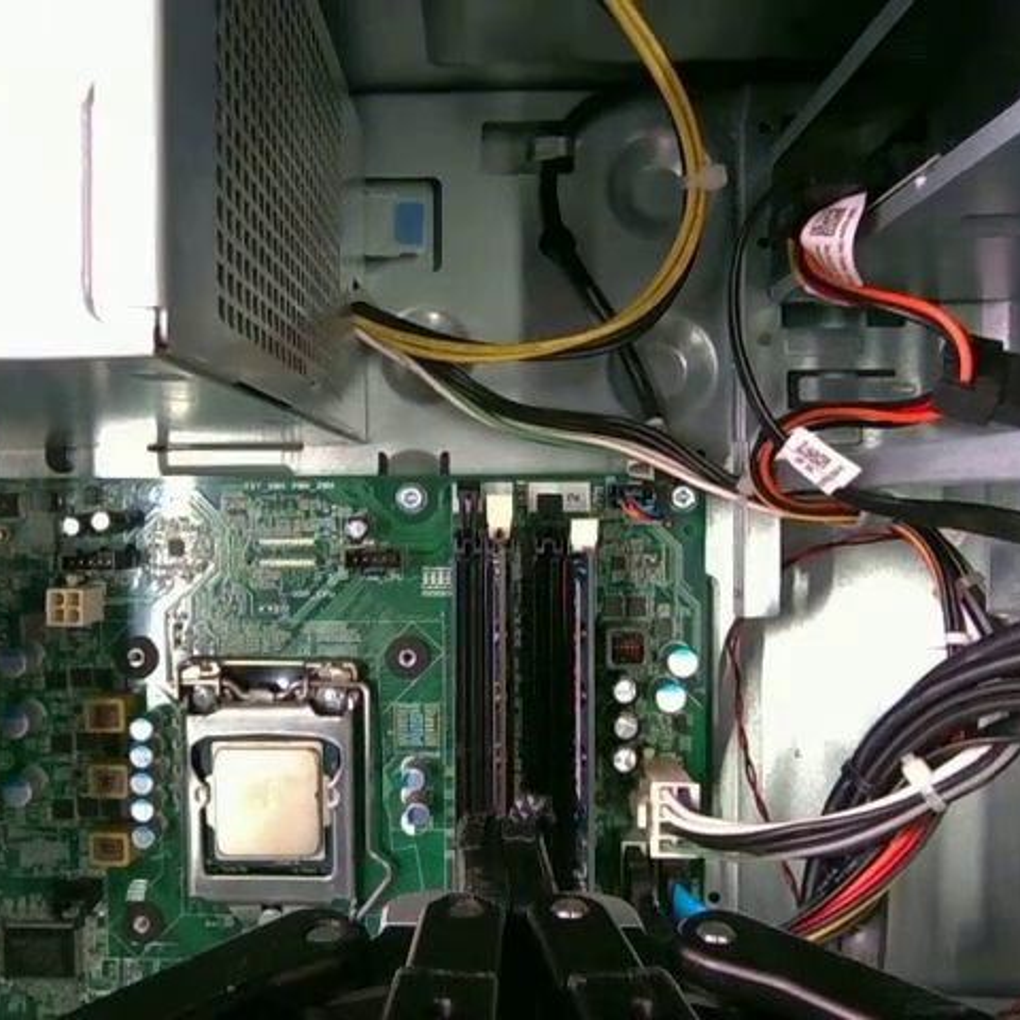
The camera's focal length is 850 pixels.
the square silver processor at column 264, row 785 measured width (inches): 1.2
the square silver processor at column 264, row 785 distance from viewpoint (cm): 22.5
